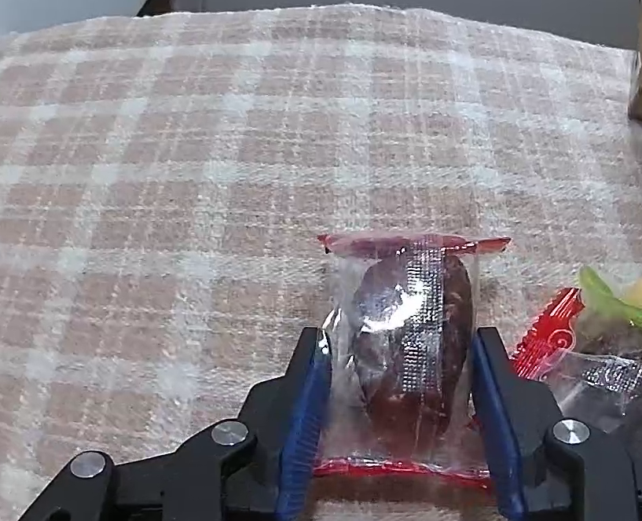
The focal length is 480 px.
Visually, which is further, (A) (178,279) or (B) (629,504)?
(A) (178,279)

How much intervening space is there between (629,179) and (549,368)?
4.28 inches

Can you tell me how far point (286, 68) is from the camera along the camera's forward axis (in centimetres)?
20.2

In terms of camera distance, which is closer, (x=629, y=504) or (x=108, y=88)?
(x=629, y=504)

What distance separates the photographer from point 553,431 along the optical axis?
7.4 cm

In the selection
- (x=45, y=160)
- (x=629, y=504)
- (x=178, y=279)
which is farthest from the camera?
(x=45, y=160)

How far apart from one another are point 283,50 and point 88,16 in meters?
0.290

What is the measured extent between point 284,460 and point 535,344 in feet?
0.258

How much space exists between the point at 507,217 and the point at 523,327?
0.137 feet

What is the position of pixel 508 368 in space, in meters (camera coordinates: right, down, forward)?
(0.039, 0.024, 0.097)

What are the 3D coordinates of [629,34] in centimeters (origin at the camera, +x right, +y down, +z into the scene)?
(49.4, -36.5, 60.7)

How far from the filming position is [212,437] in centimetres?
8.2

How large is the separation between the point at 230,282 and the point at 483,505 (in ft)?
0.318

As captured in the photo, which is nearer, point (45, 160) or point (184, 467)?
point (184, 467)

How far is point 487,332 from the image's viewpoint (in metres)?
0.110

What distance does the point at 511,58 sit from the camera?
21.1 centimetres

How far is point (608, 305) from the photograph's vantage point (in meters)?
0.118

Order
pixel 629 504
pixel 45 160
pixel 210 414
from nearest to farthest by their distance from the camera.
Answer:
pixel 629 504 → pixel 210 414 → pixel 45 160

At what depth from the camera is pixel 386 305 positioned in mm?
114

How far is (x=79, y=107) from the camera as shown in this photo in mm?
192

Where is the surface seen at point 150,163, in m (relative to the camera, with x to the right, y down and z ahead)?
(-0.066, -0.035, 0.174)

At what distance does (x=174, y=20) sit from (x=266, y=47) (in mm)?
61

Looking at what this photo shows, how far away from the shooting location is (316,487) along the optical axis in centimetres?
11.4
